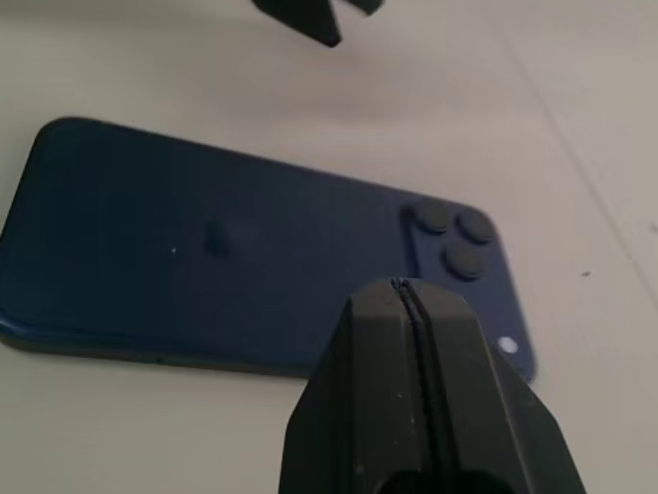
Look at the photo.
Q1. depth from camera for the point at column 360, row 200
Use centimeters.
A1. around 19.9 centimeters

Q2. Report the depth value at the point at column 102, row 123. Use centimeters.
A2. around 17.6 centimeters

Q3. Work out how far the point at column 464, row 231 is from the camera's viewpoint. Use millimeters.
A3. around 205 millimeters

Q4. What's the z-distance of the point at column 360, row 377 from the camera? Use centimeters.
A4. around 6.5 centimeters

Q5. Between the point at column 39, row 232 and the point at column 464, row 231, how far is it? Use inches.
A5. around 5.3 inches

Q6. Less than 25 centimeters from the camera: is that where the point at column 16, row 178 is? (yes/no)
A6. yes

